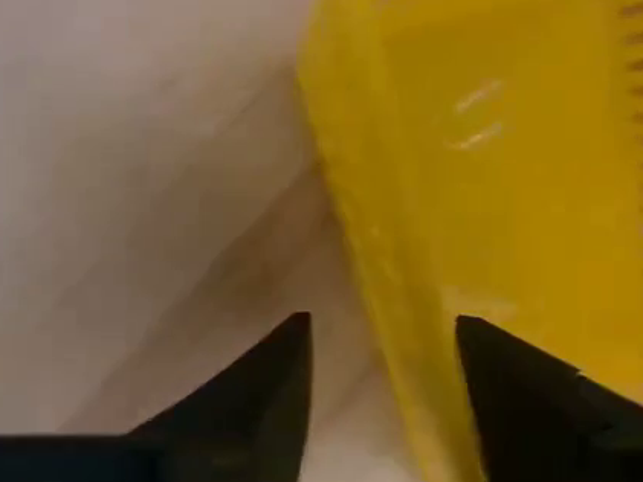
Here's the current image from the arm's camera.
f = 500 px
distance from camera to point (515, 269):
14.3 centimeters
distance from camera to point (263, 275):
12.5 centimeters
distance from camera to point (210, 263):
12.0 centimeters
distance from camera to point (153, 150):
11.1 centimeters
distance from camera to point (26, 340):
10.9 centimeters
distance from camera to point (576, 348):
15.5 centimeters
